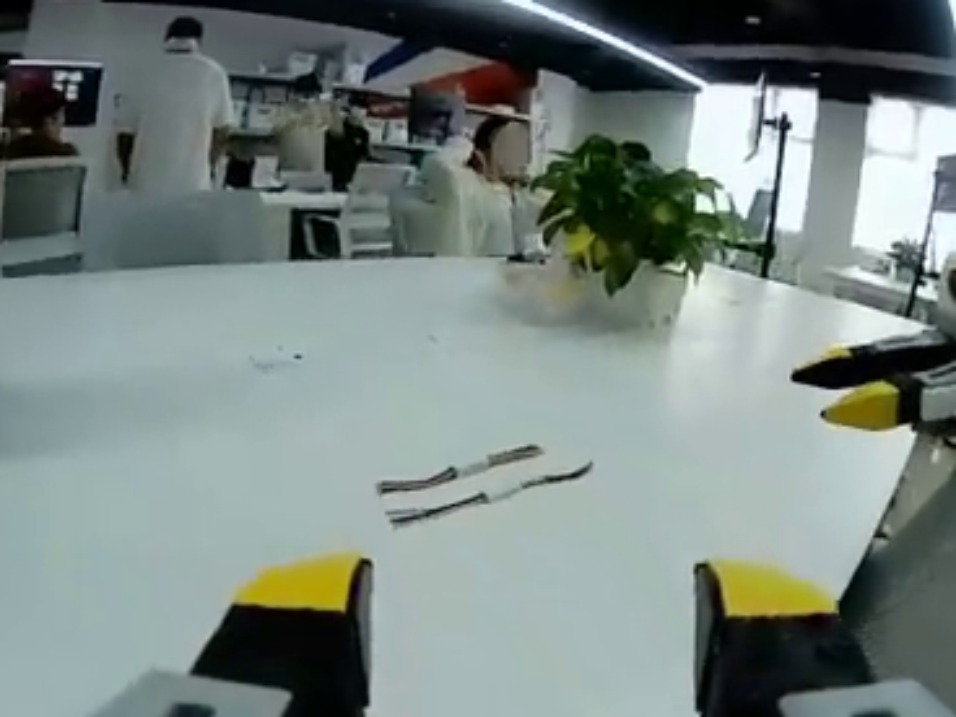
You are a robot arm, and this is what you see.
Is the breadth of the potted plant located at x=627, y=224 smaller than 7.3 in? Return a boolean.
=> false
What is the depth value of the potted plant located at x=627, y=224 (inches)? A rough figure will do.
=> roughly 35 in
